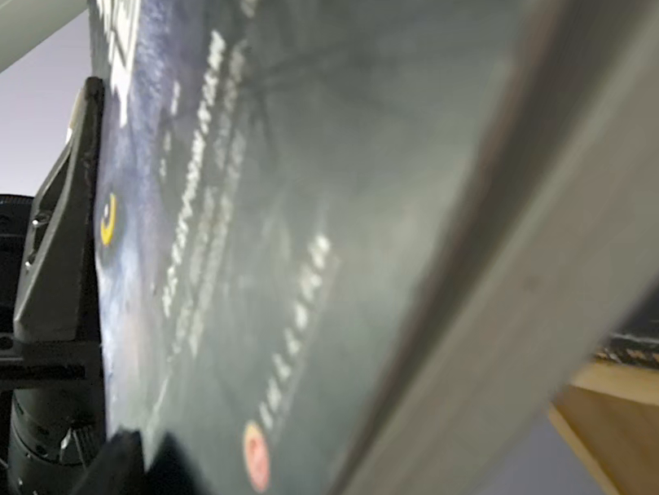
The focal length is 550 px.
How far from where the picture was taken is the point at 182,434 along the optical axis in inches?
3.49

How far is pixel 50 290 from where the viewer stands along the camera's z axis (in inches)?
7.00

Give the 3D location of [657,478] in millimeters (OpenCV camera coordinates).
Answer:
(149, 96, 302)

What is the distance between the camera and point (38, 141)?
0.705 metres

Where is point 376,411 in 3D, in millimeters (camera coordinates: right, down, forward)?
(4, 14, 57)

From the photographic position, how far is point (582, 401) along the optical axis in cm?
29.4

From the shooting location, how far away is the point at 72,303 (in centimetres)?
18.1

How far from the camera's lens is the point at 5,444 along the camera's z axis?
0.268 meters

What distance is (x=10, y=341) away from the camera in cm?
19.6

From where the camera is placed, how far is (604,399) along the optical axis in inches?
11.68

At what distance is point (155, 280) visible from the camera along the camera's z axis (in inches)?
3.83

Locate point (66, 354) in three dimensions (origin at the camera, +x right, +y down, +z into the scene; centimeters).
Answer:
(-9.3, 3.5, 19.0)
